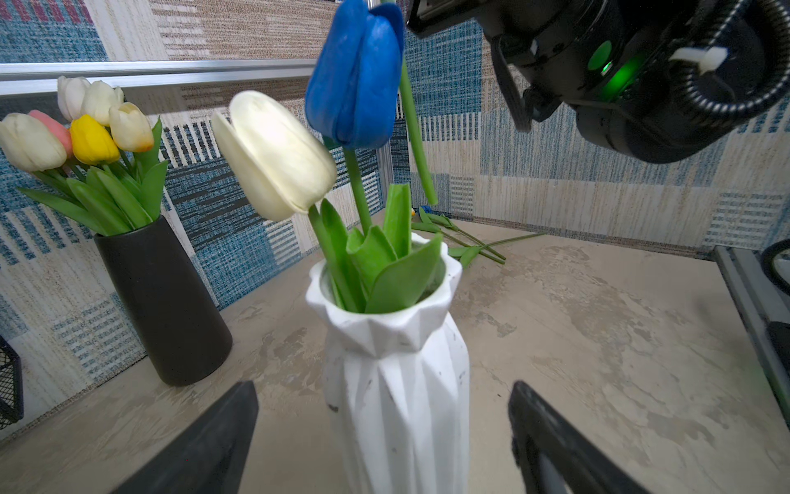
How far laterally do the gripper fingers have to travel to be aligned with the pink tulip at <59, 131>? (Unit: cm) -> left by 30.6 cm
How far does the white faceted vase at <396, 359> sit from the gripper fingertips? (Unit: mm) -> 23 mm
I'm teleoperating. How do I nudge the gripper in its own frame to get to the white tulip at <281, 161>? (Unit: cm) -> left by 3.2 cm, up by 6.7 cm, forward by 3.3 cm
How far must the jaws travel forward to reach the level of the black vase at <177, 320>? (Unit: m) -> 0.220 m
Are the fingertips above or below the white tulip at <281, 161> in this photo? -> below
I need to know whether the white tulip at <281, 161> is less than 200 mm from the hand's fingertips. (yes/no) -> yes
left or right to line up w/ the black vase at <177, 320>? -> left
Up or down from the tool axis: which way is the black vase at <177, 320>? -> down
